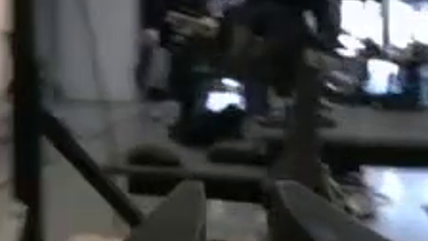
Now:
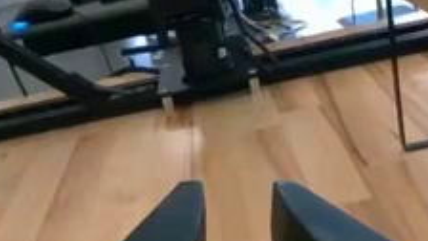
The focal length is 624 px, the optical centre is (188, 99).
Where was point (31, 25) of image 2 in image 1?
[137, 165]
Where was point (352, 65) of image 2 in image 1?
out of view
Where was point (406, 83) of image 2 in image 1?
out of view
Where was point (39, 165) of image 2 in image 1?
out of view
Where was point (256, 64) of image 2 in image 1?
out of view
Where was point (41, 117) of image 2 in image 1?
out of view
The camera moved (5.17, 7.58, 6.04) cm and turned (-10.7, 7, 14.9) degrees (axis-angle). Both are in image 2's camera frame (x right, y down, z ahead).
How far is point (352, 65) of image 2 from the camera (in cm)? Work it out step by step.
Match in image 1: out of view, so can't triangulate
Depth by eye ≈ 75.2 cm
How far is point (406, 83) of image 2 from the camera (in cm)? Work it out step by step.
Match in image 1: out of view, so can't triangulate
Depth by eye ≈ 66.9 cm
